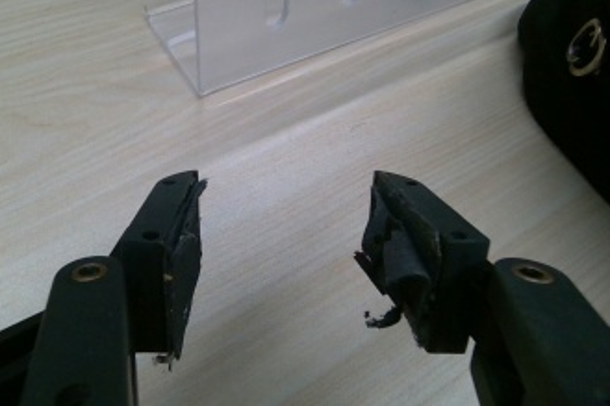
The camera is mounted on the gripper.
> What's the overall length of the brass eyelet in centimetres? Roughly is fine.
3 centimeters
